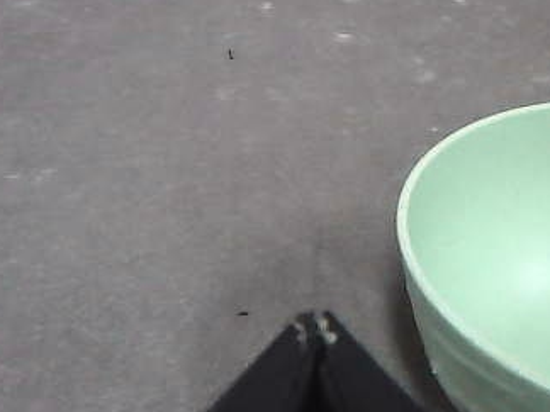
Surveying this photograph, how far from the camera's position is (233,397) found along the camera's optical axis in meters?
0.100

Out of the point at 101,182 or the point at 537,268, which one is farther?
the point at 101,182

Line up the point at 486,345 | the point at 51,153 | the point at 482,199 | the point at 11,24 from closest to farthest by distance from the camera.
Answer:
the point at 486,345 < the point at 482,199 < the point at 51,153 < the point at 11,24

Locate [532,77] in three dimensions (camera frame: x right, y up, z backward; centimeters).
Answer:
(15.6, 7.8, -45.8)

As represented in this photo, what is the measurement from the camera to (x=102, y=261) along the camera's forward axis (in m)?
0.348

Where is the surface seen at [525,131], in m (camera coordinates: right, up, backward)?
(0.091, 0.027, -0.276)

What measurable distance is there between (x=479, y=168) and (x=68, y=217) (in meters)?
0.204

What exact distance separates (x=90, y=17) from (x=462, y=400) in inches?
18.47

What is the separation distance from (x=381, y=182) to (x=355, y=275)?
0.071 meters

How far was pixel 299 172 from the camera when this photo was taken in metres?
0.394

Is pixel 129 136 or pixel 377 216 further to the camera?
pixel 129 136

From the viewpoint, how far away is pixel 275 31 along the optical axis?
54.4 cm

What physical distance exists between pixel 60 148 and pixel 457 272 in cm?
25.1

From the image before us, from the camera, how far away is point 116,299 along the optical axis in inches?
12.89

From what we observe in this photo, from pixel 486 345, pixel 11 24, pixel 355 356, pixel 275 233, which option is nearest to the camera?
pixel 355 356

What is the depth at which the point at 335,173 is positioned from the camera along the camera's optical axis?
39.0 cm

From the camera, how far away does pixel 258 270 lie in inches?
13.19

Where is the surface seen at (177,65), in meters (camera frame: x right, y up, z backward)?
(-0.064, 0.093, -0.511)

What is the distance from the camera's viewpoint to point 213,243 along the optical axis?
1.159 ft

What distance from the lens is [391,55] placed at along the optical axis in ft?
1.634

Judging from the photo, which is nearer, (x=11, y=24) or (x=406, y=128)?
(x=406, y=128)

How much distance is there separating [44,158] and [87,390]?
17.6 cm

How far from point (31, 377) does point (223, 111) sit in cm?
20.7
